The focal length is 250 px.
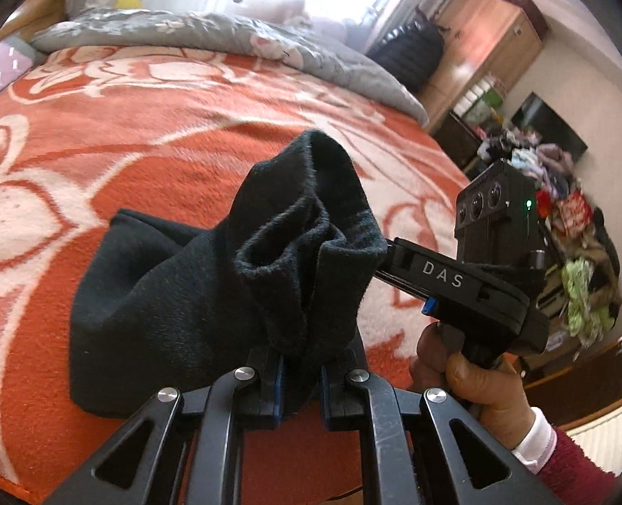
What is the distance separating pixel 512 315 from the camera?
90 millimetres

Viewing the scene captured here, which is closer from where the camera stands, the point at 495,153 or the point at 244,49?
the point at 244,49

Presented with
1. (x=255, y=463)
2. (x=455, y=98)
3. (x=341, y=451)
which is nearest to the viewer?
(x=255, y=463)

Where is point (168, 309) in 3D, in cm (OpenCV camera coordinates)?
(-7.8, 3.1, 12.2)

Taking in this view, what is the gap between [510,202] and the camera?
0.366ft

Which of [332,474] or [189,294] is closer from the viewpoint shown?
[189,294]

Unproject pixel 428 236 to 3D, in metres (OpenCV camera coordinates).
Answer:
(0.227, -0.033, 0.454)

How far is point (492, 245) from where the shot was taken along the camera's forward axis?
12.3cm

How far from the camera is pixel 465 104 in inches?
61.48

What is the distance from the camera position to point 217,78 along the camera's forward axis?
0.52m

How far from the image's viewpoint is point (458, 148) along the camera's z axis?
5.538 feet

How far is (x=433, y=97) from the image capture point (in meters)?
1.74

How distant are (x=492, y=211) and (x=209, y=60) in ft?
2.86

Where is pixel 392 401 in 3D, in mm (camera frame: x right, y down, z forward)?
(26, 46, 67)

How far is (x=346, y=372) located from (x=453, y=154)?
2.18 metres

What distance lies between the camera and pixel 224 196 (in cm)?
30.5

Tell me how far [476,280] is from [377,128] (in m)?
0.72

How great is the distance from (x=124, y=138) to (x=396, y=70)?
2.19 m

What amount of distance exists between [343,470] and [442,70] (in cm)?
258.0

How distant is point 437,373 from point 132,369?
18.5cm

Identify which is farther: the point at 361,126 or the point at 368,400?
the point at 361,126

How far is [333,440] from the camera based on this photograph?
0.19 metres

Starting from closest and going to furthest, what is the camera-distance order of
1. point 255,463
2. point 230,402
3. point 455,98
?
point 230,402 → point 255,463 → point 455,98
